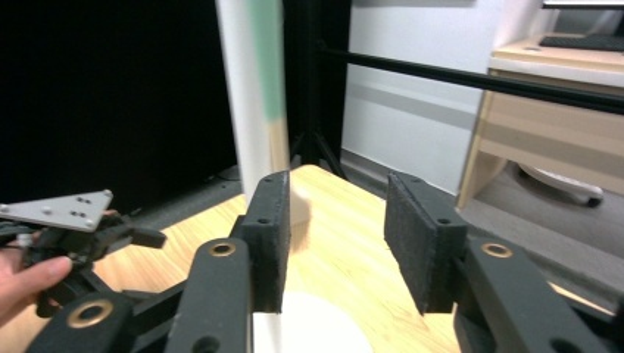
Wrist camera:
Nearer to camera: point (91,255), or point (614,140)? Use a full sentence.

In the comparison between point (91,255) and point (614,140), the closer to the camera is point (91,255).

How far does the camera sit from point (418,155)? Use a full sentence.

The distance from the camera to point (418,155) is 1.545 m.

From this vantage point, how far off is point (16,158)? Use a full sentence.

In camera coordinates, point (16,158) has a depth of 1.080 m.

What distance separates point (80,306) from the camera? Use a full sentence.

Measured from the camera, point (80,306) is 0.055 m away.

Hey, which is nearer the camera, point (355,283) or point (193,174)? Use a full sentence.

Comparing point (355,283) and point (193,174), the smaller distance from the camera belongs to point (355,283).

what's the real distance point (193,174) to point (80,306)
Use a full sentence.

Point (193,174) and point (80,306) are 1.620 m apart.

